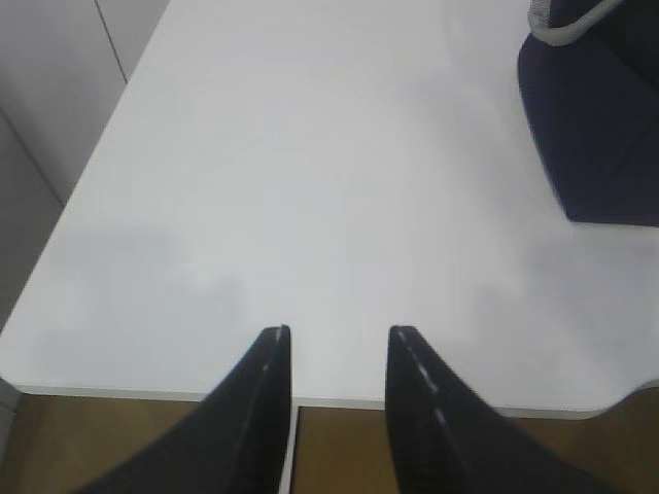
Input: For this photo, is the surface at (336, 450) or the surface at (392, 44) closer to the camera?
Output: surface at (392, 44)
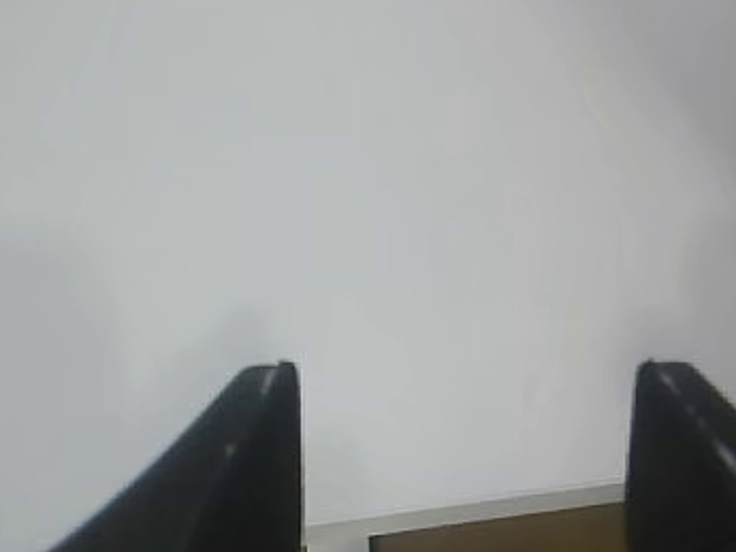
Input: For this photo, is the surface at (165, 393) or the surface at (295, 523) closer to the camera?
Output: surface at (295, 523)
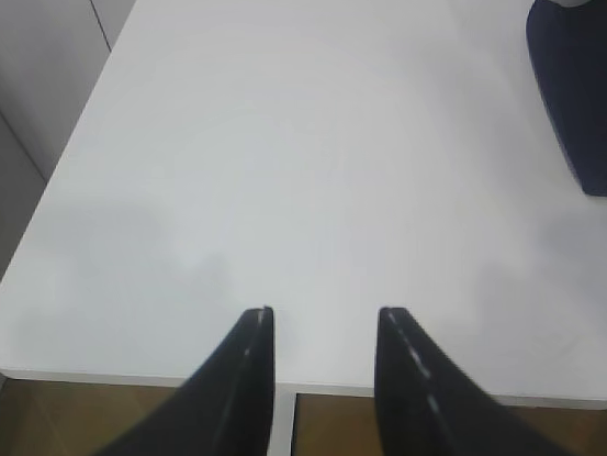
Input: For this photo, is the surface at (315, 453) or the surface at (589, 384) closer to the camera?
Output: surface at (589, 384)
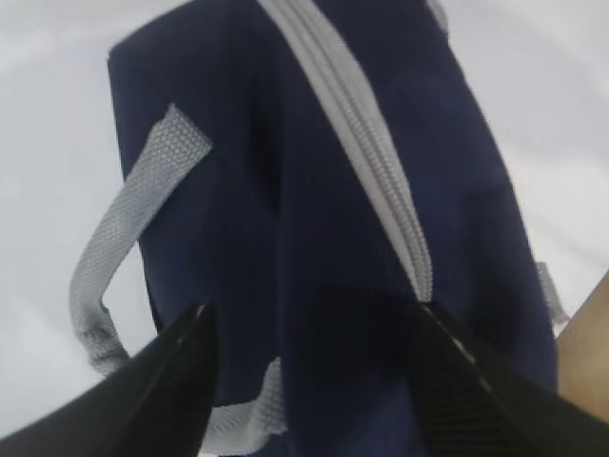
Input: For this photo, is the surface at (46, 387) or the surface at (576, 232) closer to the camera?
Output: surface at (46, 387)
